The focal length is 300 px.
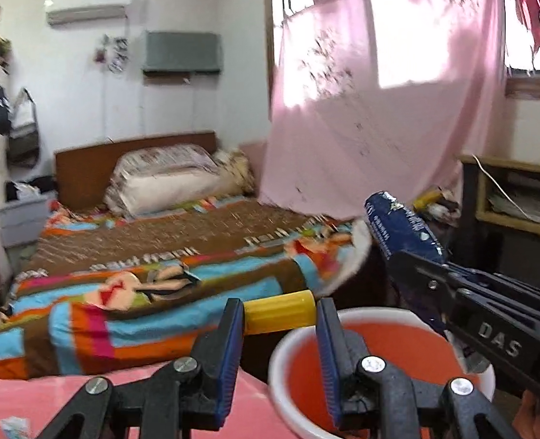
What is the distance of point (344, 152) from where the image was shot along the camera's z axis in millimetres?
1379

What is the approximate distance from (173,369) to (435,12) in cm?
131.8

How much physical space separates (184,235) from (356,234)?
2.413 feet

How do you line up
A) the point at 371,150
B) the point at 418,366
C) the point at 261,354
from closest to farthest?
the point at 418,366, the point at 261,354, the point at 371,150

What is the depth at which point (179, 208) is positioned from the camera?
1.845 m

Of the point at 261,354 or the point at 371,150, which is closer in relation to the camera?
the point at 261,354

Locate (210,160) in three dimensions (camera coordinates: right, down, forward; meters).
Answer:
(-0.425, -0.430, 2.085)

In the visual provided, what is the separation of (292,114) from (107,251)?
1212 mm

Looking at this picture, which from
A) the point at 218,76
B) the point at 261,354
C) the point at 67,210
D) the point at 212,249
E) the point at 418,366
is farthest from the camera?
the point at 218,76

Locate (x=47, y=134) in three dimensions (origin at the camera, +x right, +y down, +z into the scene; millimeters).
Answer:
(-1805, -721, 1843)

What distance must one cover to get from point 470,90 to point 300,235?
81.2 centimetres

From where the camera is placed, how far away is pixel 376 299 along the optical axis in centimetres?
83.2

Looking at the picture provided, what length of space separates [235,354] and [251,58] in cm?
227.2

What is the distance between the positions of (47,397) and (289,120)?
1693 mm

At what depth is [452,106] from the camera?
2.824 ft

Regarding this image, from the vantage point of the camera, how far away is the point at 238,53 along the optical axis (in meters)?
2.140

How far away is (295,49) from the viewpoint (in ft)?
5.144

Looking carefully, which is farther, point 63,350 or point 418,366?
point 63,350

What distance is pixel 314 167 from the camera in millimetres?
1538

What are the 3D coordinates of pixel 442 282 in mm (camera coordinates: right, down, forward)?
(86, 31, 128)

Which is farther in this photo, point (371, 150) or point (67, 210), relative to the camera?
point (67, 210)

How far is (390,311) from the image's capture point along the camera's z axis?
41.8cm

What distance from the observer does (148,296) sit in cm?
59.6
